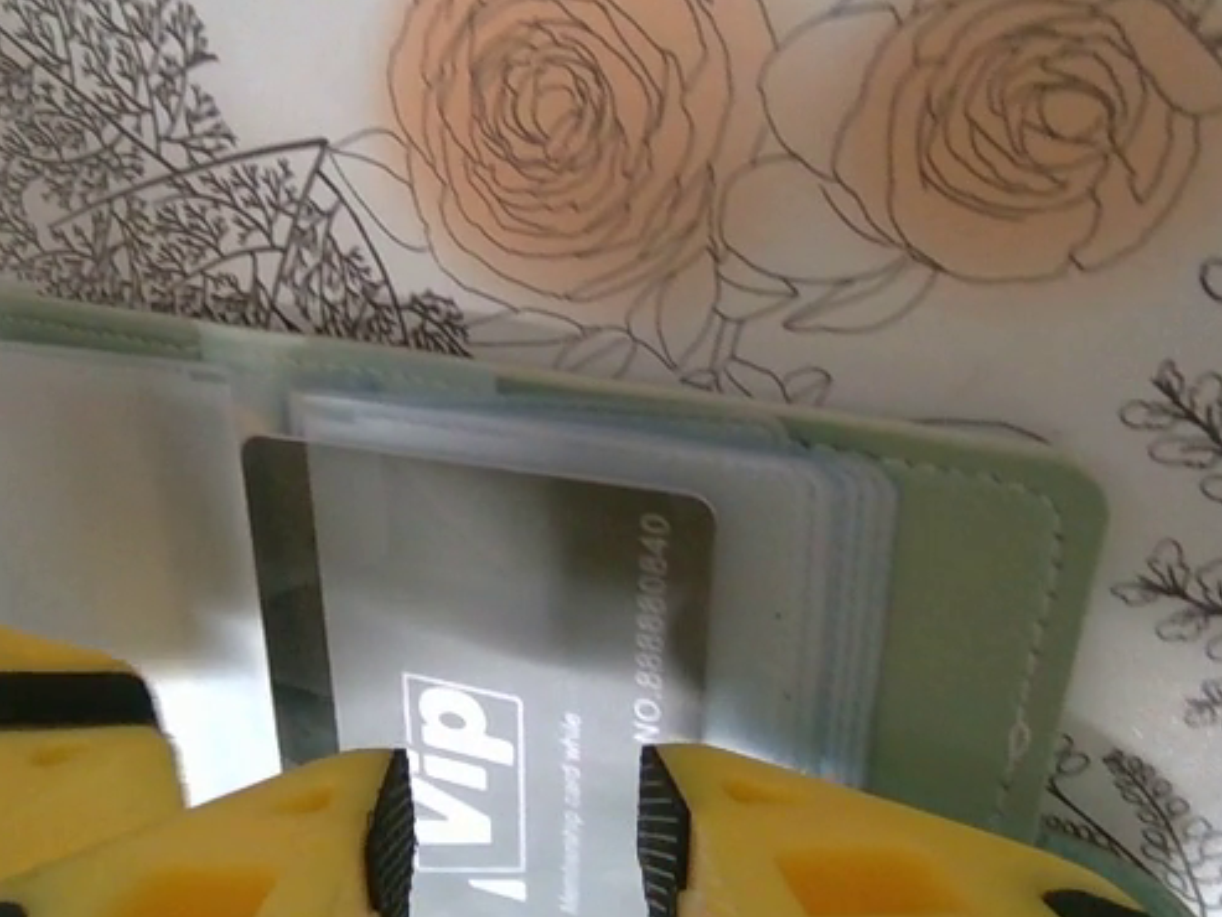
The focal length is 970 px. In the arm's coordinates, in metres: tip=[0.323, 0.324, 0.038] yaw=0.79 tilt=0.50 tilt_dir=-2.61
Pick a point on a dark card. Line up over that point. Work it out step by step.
Dark card: at (509, 571)
Where the gripper would land: (587, 710)
Error right in the image ≈ -0.010 m
Error up in the image ≈ 0.014 m
Image right, in the arm's axes = (cos(yaw), sin(yaw)) = (cos(0.79), sin(0.79)) = (0.704, 0.710)
Image up, in the arm's axes = (-sin(yaw), cos(yaw)) = (-0.710, 0.704)
Move = error right × image right + error up × image up = -0.010 × (0.704, 0.710) + 0.014 × (-0.710, 0.704) = (-0.017, 0.003) m
New position = tip + move = (0.323, 0.324) + (-0.017, 0.003) = (0.306, 0.327) m
Length of the move = √((-0.017)² + 0.003²) = 0.017 m
Already lined up (within 0.02 m)? 0.017 < 0.02, so yes
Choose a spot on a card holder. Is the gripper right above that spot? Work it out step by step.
Card holder: at (967, 571)
Where the gripper would land: (587, 710)
Error right in the image ≈ 0.035 m
Error up in the image ≈ 0.022 m
Image right, in the arm's axes = (cos(yaw), sin(yaw)) = (cos(0.79), sin(0.79)) = (0.704, 0.710)
Image up, in the arm's axes = (-sin(yaw), cos(yaw)) = (-0.710, 0.704)
Move = error right × image right + error up × image up = 0.035 × (0.704, 0.710) + 0.022 × (-0.710, 0.704) = (0.009, 0.040) m
New position = tip + move = (0.323, 0.324) + (0.009, 0.040) = (0.332, 0.364) m
Length of the move = √(0.009² + 0.040²) = 0.041 m
Lined up (within 0.02 m)? 0.041 ≥ 0.02, so no
